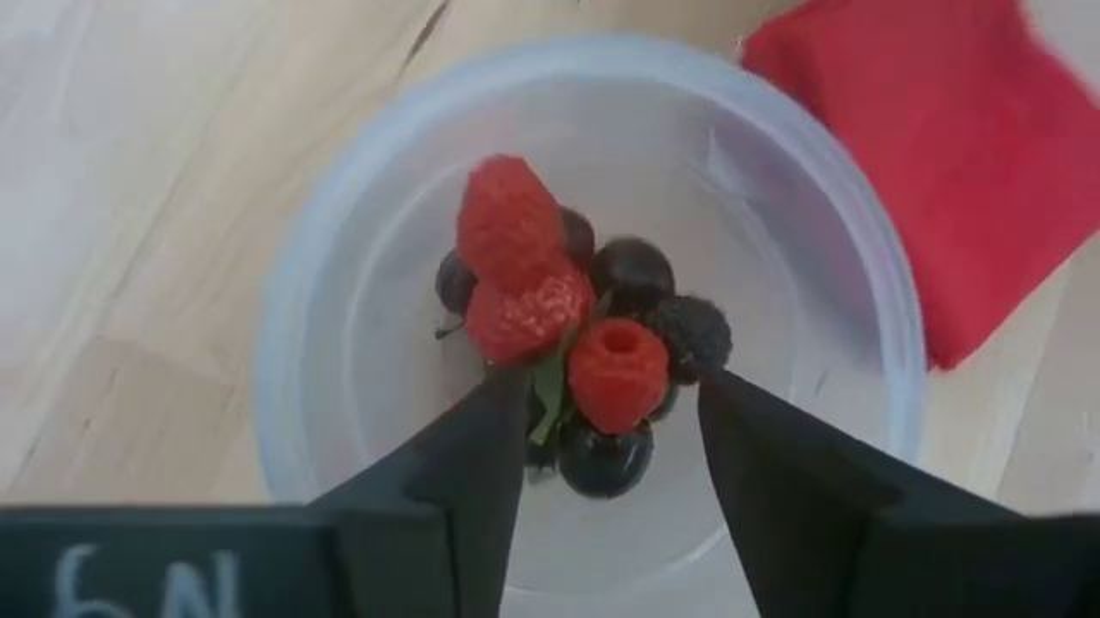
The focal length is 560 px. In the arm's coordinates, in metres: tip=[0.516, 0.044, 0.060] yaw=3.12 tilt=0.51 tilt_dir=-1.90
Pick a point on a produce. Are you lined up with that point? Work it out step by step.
Produce: pixel (576, 344)
Spot straight below the gripper: (600, 401)
Offset right in the picture ≈ -0.003 m
Offset up in the picture ≈ 0.012 m
Picture right, in the arm's axes = (cos(yaw), sin(yaw)) = (cos(3.12), sin(3.12)) = (-1.000, 0.022)
Picture up, in the arm's axes = (-sin(yaw), cos(yaw)) = (-0.022, -1.000)
Move = offset right · picture right + offset up · picture up = -0.003 · (-1.000, 0.022) + 0.012 · (-0.022, -1.000) = (0.003, -0.012) m
Goal = tip + move = (0.516, 0.044) + (0.003, -0.012) = (0.519, 0.032) m
Length of the move = √(0.003² + (-0.012)²) = 0.012 m
Lined up (within 0.02 m)? 0.012 < 0.02, so yes
